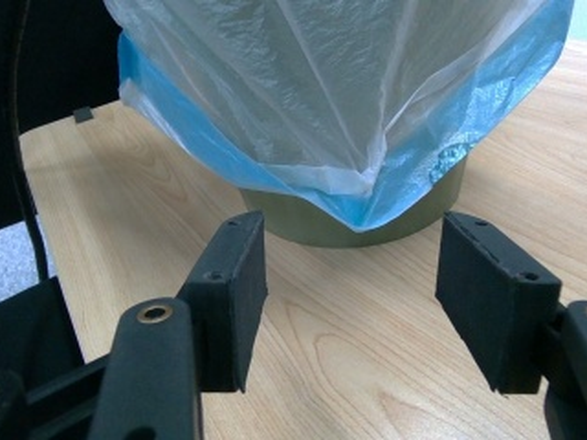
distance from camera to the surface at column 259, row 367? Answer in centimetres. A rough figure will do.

19

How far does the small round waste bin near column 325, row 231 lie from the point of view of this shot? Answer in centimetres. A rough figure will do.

24

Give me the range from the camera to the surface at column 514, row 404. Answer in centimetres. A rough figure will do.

15

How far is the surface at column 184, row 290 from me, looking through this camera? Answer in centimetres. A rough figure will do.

7

